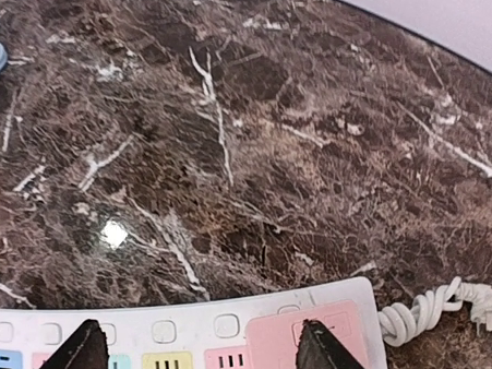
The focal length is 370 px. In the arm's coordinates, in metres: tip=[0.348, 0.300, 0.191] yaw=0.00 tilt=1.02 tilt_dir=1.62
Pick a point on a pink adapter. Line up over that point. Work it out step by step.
Pink adapter: at (272, 335)
Going straight down, the gripper lands at: (225, 353)
Offset right in the image ≈ 0.026 m
Offset up in the image ≈ 0.007 m
Image right, in the arm's axes = (cos(yaw), sin(yaw)) = (cos(0.00), sin(0.00)) = (1.000, 0.000)
Image up, in the arm's axes = (-sin(yaw), cos(yaw)) = (0.000, 1.000)
Move = offset right · image right + offset up · image up = 0.026 · (1.000, 0.000) + 0.007 · (0.000, 1.000) = (0.026, 0.007) m
Target = tip + move = (0.348, 0.300) + (0.026, 0.007) = (0.374, 0.307) m
Distance to move = √(0.026² + 0.007²) = 0.027 m
Already lined up (within 0.02 m)? 0.027 ≥ 0.02, so no
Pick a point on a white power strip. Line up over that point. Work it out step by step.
White power strip: at (182, 335)
Going straight down, the gripper lands at: (225, 353)
Offset right in the image ≈ -0.028 m
Offset up in the image ≈ 0.013 m
Image right, in the arm's axes = (cos(yaw), sin(yaw)) = (cos(0.00), sin(0.00)) = (1.000, 0.000)
Image up, in the arm's axes = (-sin(yaw), cos(yaw)) = (0.000, 1.000)
Move = offset right · image right + offset up · image up = -0.028 · (1.000, 0.000) + 0.013 · (0.000, 1.000) = (-0.028, 0.013) m
Target = tip + move = (0.348, 0.300) + (-0.028, 0.013) = (0.320, 0.313) m
Distance to move = √((-0.028)² + 0.013²) = 0.031 m
Already lined up (within 0.02 m)? 0.031 ≥ 0.02, so no
